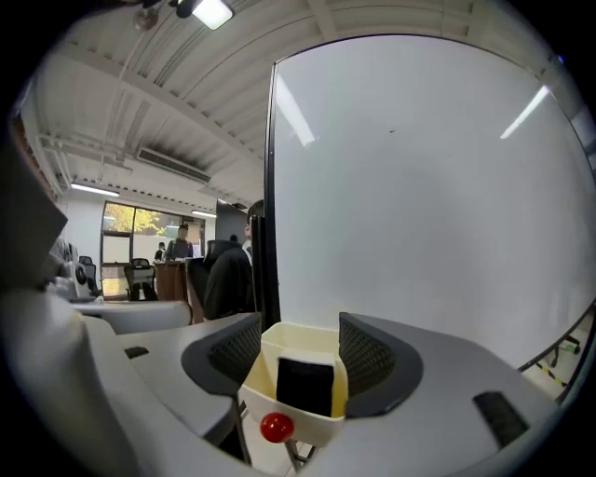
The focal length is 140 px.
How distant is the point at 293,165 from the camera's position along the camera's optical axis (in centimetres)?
21.4

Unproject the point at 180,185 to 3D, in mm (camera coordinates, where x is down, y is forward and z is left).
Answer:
(-1134, 2440, 2606)

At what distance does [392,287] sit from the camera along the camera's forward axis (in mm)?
147

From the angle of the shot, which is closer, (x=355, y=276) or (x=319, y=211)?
(x=355, y=276)

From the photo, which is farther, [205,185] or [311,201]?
[205,185]

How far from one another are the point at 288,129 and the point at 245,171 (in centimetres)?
285.5

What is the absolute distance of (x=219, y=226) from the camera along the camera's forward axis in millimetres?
1361

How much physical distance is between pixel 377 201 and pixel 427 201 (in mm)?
66

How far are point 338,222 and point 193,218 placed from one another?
4410 mm

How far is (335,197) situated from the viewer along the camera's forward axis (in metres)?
0.184

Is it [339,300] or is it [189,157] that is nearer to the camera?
[339,300]

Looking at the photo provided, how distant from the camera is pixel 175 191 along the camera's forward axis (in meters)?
2.609

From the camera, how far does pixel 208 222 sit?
3456 millimetres

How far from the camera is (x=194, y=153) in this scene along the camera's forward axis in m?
1.860

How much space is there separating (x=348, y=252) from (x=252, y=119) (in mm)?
2292

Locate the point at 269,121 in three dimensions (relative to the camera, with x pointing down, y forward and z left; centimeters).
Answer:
(-24.9, 24.9, 6.4)

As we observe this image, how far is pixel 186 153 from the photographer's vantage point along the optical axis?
1811 mm
